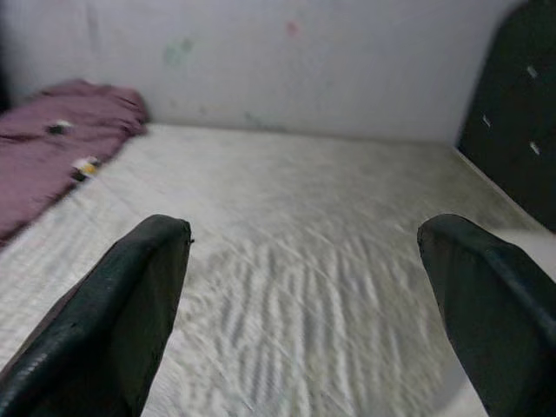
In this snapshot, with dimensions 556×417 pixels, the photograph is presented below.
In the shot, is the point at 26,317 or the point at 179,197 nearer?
the point at 26,317

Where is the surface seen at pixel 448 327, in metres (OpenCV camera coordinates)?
(0.043, 0.031, 0.089)

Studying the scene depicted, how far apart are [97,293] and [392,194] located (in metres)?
1.02

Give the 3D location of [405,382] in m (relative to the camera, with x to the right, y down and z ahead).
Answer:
(0.188, 0.262, 0.520)

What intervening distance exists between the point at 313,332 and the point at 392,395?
147mm

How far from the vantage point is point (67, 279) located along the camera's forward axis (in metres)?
0.66

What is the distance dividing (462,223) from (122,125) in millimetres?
1304

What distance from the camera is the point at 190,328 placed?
57.8 cm

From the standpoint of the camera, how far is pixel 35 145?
1074 mm

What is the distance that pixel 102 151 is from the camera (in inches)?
42.92

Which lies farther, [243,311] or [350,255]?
[350,255]

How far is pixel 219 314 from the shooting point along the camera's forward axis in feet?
1.99

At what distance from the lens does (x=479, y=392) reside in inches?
3.05

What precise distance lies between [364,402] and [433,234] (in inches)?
18.88

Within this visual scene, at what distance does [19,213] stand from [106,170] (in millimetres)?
277

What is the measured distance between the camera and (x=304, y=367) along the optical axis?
1.735 ft

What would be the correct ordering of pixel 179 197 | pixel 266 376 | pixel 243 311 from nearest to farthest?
pixel 266 376
pixel 243 311
pixel 179 197

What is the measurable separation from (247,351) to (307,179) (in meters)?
0.61

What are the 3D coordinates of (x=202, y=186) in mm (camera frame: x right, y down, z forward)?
(-207, -50, 986)

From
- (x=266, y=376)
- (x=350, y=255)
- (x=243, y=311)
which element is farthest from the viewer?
(x=350, y=255)

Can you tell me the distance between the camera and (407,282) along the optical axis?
0.71 m

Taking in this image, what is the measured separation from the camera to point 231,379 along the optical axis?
0.51 metres

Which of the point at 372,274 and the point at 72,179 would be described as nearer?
the point at 372,274
